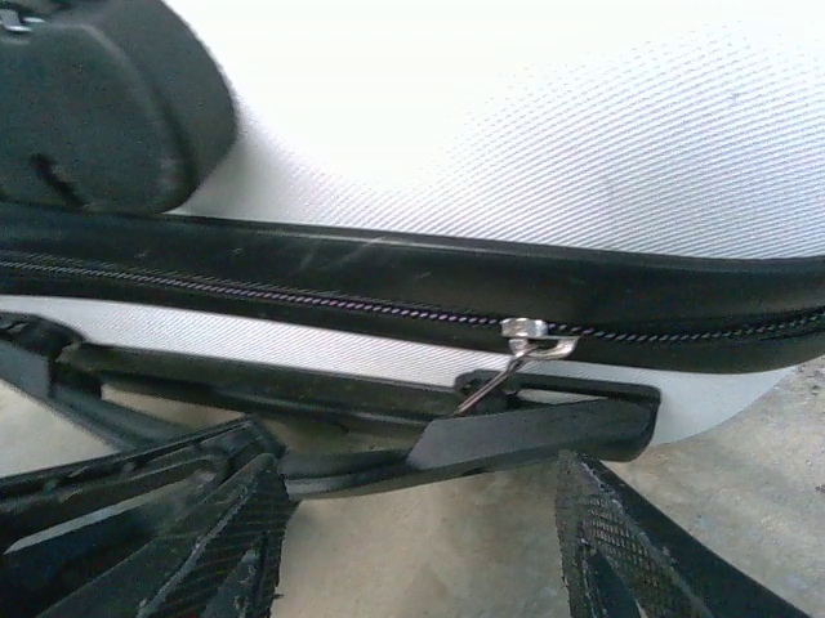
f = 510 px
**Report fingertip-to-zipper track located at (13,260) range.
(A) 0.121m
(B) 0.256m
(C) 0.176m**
A

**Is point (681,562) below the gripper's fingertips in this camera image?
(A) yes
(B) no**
A

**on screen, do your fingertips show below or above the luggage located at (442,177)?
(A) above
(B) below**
B

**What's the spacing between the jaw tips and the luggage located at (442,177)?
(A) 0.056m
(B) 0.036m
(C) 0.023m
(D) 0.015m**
A

